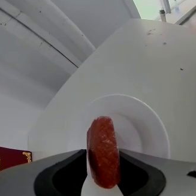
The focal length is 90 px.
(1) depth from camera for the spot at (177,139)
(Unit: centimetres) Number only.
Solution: 7.4
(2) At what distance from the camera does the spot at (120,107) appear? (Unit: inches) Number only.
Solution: 4.9
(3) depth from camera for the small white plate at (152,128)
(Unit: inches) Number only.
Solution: 3.5
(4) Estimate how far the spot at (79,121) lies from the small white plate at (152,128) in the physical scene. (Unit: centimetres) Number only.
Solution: 11.6
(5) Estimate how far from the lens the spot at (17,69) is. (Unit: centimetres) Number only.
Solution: 54.7
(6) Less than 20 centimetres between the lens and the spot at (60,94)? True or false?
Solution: false
